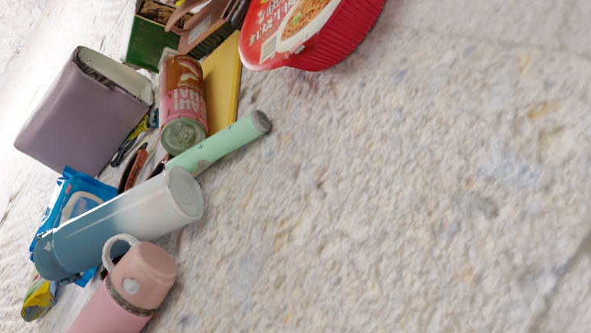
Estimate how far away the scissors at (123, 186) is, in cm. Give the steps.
Edge pixels: (161, 159), (91, 281)
Actual size across the line of sight: about 18.0 cm
Size in the image = sqrt((161 - 91)^2 + (281 - 159)^2) = 141 px
Focal length: about 720 px
Distance from the camera = focal length * actual size / size in the image = 720 * 18.0 / 141 = 91.9 cm
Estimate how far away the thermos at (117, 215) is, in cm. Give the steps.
Edge pixels: (35, 266), (200, 186)
Actual size across the line of sight: about 20.9 cm
Size in the image = sqrt((200 - 35)^2 + (266 - 186)^2) = 183 px
Distance from the camera = focal length * actual size / size in the image = 720 * 20.9 / 183 = 82.2 cm
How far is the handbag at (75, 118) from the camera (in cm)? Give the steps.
Edge pixels: (123, 64), (51, 169)
Actual size across the line of sight: about 20.3 cm
Size in the image = sqrt((123 - 51)^2 + (169 - 64)^2) = 127 px
Distance from the camera = focal length * actual size / size in the image = 720 * 20.3 / 127 = 115.1 cm
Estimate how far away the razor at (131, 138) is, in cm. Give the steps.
Edge pixels: (109, 163), (158, 114)
Actual size across the line of sight: about 10.4 cm
Size in the image = sqrt((158 - 109)^2 + (163 - 114)^2) = 69 px
Distance from the camera = focal length * actual size / size in the image = 720 * 10.4 / 69 = 108.5 cm
